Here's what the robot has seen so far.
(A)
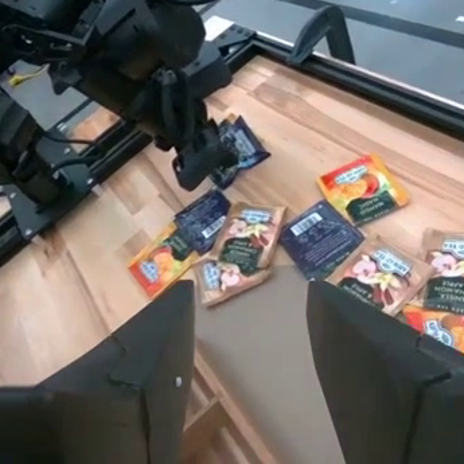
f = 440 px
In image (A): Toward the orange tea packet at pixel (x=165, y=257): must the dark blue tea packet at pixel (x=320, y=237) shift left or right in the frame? left
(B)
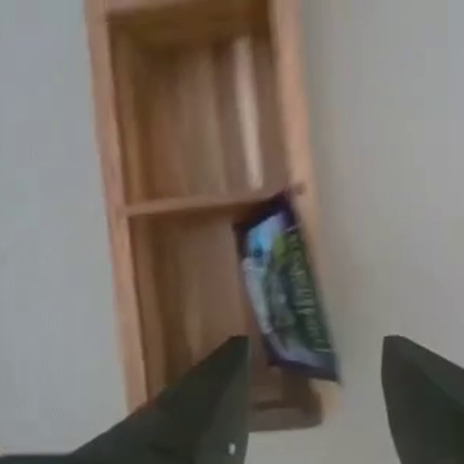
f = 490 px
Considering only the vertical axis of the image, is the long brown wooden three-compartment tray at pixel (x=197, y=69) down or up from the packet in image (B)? up
